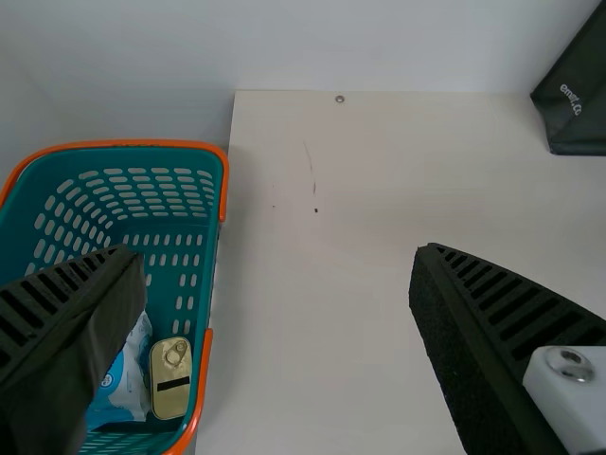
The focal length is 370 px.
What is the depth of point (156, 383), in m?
0.484
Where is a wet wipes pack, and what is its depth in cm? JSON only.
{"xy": [127, 388], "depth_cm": 47.7}
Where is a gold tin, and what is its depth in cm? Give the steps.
Position in the image: (171, 377)
Endpoints: (170, 337), (170, 419)
Span in pixels = 419 - 337 = 82 px
Physical span ≈ 10.1 cm
Distance = focal length * physical span / span in pixels = 370 * 10.1 / 82 = 45.6 cm
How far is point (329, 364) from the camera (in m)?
0.412
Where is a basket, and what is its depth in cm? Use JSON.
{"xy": [123, 144], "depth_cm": 49.7}
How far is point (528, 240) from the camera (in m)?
0.481
